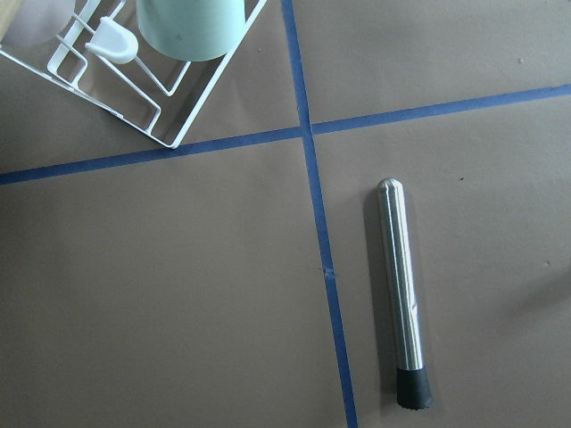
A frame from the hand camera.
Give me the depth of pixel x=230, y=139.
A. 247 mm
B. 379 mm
B. 379 mm
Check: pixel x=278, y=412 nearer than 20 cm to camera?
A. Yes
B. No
B. No
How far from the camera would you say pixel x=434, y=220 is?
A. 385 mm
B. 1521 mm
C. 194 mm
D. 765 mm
A. 385 mm
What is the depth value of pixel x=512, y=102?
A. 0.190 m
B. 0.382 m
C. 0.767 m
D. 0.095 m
B. 0.382 m
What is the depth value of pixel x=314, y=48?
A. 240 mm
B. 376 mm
B. 376 mm
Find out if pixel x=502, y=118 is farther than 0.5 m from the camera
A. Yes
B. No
B. No
